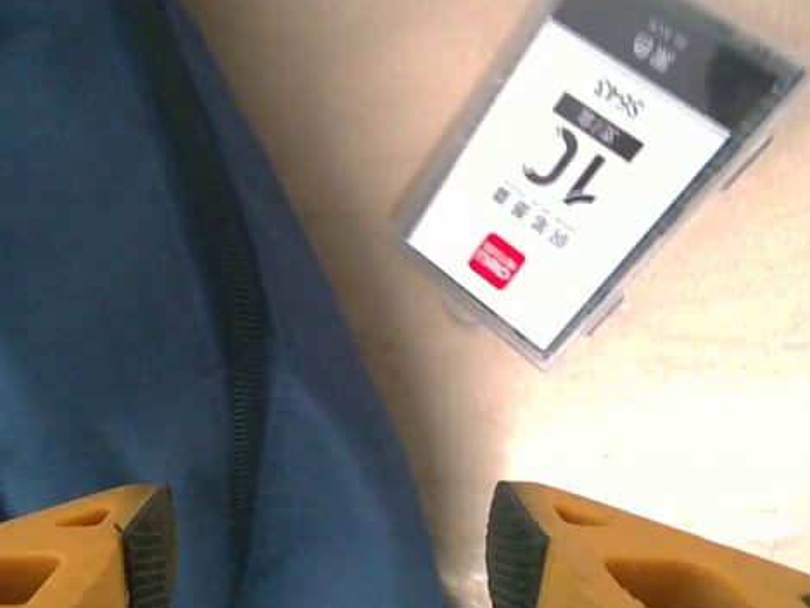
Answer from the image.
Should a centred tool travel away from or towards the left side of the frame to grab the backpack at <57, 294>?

towards

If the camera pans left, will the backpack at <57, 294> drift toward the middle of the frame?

yes

